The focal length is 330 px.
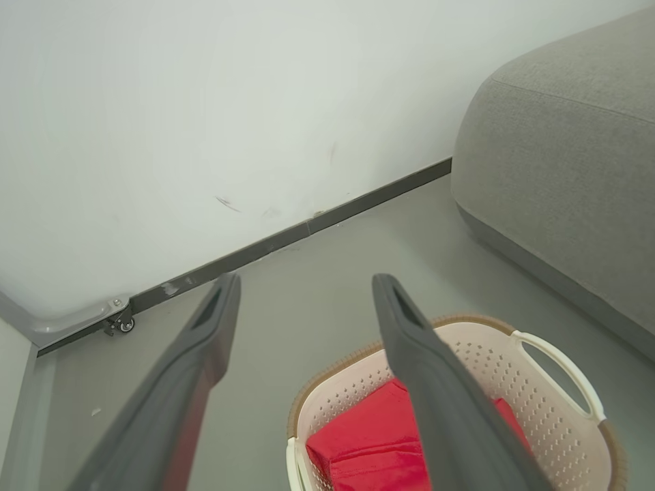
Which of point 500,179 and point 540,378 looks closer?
point 540,378

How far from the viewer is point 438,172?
0.947m

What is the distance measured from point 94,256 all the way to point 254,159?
1.296 feet

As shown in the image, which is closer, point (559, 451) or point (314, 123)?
point (559, 451)

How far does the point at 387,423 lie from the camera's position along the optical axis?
0.392m

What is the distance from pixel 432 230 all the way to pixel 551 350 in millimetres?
474

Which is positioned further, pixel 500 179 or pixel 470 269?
pixel 470 269

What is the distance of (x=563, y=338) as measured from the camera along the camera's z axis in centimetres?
54.0

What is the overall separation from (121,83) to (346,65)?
421 mm

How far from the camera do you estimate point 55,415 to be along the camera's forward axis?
1.915 ft

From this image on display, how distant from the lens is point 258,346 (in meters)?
0.636

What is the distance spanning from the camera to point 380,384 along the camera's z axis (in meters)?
0.441

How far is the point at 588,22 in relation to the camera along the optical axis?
86.7 centimetres

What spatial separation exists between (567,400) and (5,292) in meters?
0.950

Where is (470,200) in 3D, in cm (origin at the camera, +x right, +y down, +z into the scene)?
(26.2, -8.2, 62.3)

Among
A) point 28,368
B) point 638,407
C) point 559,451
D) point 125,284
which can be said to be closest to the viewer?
point 559,451

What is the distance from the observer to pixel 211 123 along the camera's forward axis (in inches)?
25.05

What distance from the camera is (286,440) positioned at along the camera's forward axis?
493 millimetres

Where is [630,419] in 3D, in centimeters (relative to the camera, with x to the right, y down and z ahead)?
(41.6, 23.7, 43.6)

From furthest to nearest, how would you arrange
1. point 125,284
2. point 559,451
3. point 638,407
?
point 125,284
point 638,407
point 559,451

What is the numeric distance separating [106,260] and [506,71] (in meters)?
0.820

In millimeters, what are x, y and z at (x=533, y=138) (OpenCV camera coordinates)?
(281, -146, 464)

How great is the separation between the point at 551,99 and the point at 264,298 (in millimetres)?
606
